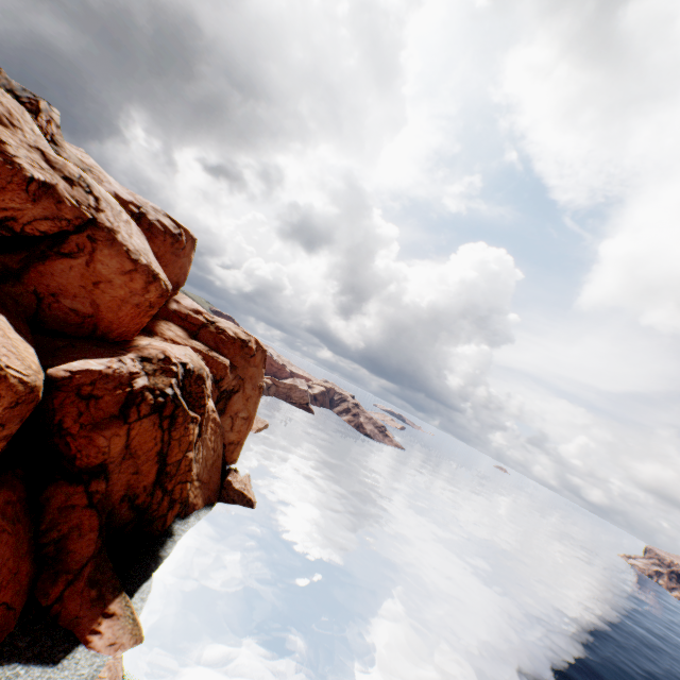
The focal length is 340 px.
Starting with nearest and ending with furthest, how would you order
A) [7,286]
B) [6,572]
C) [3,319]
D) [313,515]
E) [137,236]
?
[6,572], [3,319], [7,286], [137,236], [313,515]

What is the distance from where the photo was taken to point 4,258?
82.5ft

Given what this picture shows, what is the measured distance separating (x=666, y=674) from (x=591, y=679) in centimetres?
2978

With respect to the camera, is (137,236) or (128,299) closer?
(128,299)

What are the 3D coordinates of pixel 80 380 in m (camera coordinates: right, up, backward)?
(-17.62, -2.77, -23.06)

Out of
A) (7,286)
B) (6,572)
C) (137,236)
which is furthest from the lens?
(137,236)

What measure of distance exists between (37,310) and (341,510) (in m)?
50.1

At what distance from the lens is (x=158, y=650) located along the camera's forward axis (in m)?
22.3

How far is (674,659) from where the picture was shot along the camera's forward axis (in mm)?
67562

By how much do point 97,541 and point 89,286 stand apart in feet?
63.8

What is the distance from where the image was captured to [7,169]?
75.3 feet

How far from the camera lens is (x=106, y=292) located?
96.0 feet

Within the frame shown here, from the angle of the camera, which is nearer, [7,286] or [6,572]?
[6,572]

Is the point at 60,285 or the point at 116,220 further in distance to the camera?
the point at 116,220

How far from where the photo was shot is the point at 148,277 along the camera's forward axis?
1241 inches

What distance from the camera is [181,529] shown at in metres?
34.0

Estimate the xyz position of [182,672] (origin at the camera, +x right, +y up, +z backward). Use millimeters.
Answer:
(-10130, -21317, -21828)

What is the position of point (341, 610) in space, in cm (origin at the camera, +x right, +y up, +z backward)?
(16, -2736, -3441)

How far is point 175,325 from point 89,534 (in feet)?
91.2

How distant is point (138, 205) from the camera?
36156 mm

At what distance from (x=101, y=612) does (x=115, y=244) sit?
26887 mm

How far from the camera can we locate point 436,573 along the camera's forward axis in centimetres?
5253

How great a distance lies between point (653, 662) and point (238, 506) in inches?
3164
